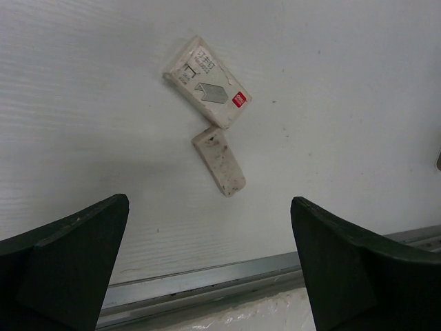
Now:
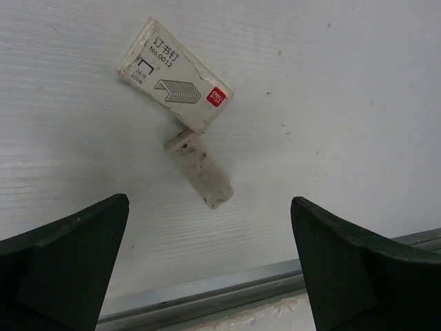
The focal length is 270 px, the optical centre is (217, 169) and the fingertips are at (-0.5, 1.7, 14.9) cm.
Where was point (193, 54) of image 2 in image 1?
[224, 65]
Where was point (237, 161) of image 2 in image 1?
[249, 156]
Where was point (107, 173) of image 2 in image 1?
[145, 159]
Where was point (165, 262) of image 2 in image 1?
[183, 247]
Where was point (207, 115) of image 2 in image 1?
[231, 114]
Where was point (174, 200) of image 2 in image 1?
[197, 187]
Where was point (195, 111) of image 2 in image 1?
[223, 109]
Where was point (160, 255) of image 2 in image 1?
[180, 240]
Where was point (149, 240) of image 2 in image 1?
[172, 224]
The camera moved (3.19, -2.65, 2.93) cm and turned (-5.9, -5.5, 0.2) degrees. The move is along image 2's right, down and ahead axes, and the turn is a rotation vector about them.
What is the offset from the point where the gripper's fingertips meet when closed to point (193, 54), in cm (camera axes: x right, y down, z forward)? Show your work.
Same point in image 1: (224, 65)
Lens distortion: small
Corrected for the turn = (224, 65) rotated by (5.9, 5.5, -0.2) degrees = (251, 31)
Disparity in x = 251 − 193 = 58 px
Pixels from centre = 251 − 217 = 34 px
Depth = (focal length × move right − pixels from centre × move ahead) / disparity = (270 × 3.19 − 34 × 2.93) / 58 = (861.3 − 99.62) / 58 = 761.68 / 58 = 13.1 cm
Right of the camera = (x − centre x) × depth / focal length = (193 − 217) × 13.1 / 270 = -1.2 cm
Down from the camera = (y − centre y) × depth / focal length = (54 − 169) × 13.1 / 270 = -5.6 cm
From the fingertips = (right, down, depth) − fingertips = (-1.2, -5.6, 13.1) − (-0.5, 1.7, 14.9) = (-0.7, -7.3, -1.8) cm
Between the fingers? no
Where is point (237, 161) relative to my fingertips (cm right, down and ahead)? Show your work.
Same point in image 1: (249, 156)
Lens distortion: small
Corrected for the turn = (249, 156) rotated by (5.9, 5.5, -0.2) degrees = (276, 127)
Disparity in x = 276 − 237 = 39 px
Pixels from centre = 276 − 217 = 59 px
Depth = (focal length × move right − pixels from centre × move ahead) / disparity = (270 × 3.19 − 59 × 2.93) / 39 = (861.3 − 172.87) / 39 = 688.43 / 39 = 17.7 cm
Right of the camera = (x − centre x) × depth / focal length = (237 − 217) × 17.7 / 270 = 1.3 cm
Down from the camera = (y − centre y) × depth / focal length = (161 − 169) × 17.7 / 270 = -0.5 cm
From the fingertips = (right, down, depth) − fingertips = (1.3, -0.5, 17.7) − (-0.5, 1.7, 14.9) = (1.8, -2.2, 2.8) cm
Between the fingers? no
